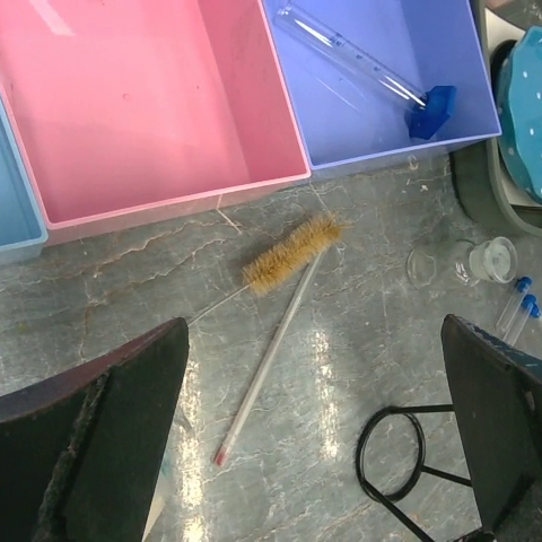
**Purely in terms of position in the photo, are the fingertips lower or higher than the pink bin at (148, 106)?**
lower

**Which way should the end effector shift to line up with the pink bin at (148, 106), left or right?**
left

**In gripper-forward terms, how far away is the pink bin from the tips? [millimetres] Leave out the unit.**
189

